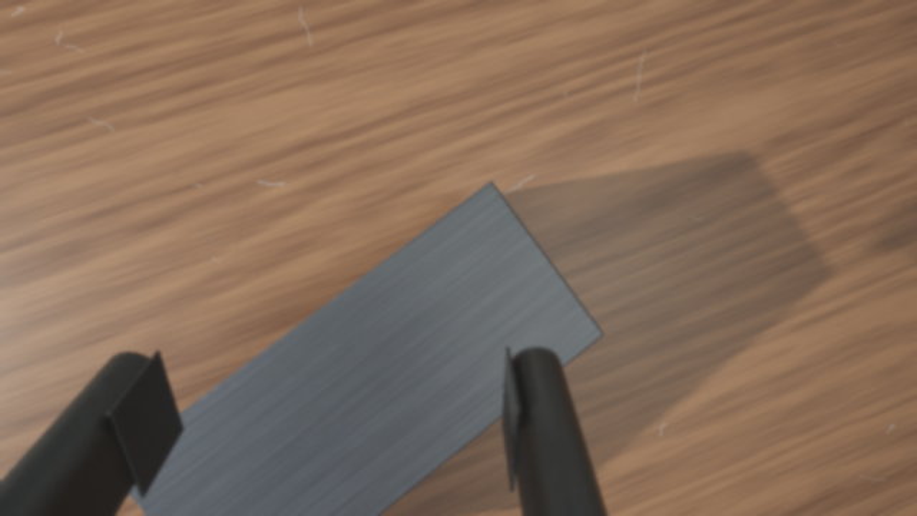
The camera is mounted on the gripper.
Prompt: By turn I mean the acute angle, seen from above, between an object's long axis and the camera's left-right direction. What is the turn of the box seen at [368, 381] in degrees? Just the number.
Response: 37

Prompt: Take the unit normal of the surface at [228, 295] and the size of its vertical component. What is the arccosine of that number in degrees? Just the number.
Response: 0

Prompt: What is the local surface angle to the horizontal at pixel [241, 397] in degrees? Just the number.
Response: 0

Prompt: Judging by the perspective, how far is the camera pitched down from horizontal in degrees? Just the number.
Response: 83

